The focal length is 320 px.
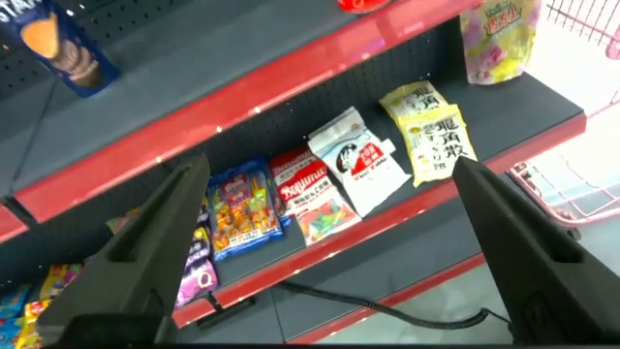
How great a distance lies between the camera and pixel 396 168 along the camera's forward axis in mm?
689

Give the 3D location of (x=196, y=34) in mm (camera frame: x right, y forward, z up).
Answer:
(-160, 451, 208)

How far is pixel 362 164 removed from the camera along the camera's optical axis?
27.51 inches

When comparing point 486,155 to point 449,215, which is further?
point 449,215

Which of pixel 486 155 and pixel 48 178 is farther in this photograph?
pixel 486 155

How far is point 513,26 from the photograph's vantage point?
689 millimetres

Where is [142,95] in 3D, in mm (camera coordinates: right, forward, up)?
(-205, 393, 106)

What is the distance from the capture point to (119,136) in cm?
35.2

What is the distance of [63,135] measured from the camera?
40.4 cm

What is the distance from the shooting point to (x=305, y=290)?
102.3cm

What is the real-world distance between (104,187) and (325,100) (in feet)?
1.780

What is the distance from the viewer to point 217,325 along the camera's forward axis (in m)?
1.055

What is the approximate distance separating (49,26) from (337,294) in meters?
0.903

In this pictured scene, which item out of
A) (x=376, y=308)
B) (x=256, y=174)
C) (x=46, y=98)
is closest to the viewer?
(x=46, y=98)

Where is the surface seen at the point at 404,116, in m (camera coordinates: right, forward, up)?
(0.227, 0.761, 0.153)

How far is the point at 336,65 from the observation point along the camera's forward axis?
1.158 feet

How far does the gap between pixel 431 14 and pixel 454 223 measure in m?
0.795

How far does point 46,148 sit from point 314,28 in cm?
36.2

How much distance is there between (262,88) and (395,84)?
0.558 m

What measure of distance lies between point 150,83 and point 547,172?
121.3 centimetres

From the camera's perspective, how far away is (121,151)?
1.166ft

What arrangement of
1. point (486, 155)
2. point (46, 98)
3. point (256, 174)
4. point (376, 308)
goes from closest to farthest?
point (46, 98) → point (486, 155) → point (256, 174) → point (376, 308)

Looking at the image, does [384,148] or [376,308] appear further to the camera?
[376,308]
